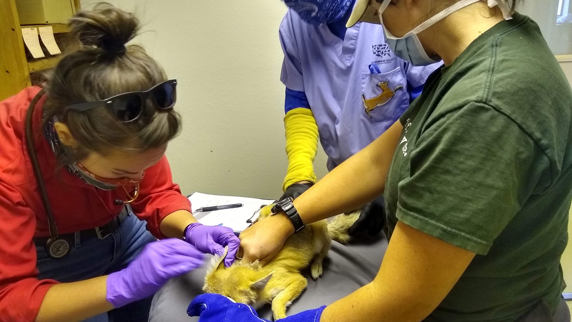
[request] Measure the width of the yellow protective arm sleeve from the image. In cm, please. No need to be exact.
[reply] approximately 8 cm
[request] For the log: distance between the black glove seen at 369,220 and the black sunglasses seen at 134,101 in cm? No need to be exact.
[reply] approximately 54 cm
